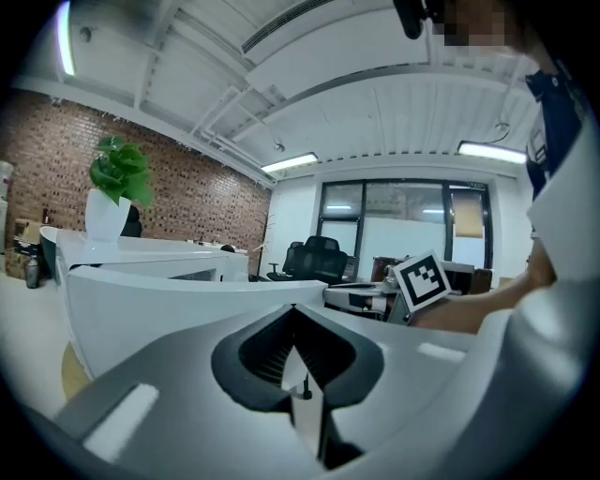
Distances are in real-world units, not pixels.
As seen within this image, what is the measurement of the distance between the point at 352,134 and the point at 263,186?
2369 mm

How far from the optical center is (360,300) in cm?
19.4

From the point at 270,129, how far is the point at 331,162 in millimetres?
1379

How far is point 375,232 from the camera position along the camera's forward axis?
250.3 cm

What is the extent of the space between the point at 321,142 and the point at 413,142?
5.127ft

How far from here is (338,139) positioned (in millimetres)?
2048

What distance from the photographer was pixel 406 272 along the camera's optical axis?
15.4cm

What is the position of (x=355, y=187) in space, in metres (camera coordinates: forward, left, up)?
(2.796, -1.235, 1.108)

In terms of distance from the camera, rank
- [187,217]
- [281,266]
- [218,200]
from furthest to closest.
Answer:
[281,266] > [218,200] > [187,217]

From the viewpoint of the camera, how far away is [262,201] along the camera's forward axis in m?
3.511

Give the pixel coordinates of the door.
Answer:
(469,228)

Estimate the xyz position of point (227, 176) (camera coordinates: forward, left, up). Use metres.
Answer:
(2.626, 1.458, 1.292)

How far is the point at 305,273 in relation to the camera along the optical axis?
4.062 feet

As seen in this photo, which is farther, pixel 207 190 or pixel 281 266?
pixel 281 266

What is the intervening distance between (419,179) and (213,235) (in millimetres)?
4181

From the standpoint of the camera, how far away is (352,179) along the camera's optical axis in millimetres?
2751

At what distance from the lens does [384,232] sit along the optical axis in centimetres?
242.0

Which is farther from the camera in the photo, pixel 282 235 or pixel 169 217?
pixel 282 235
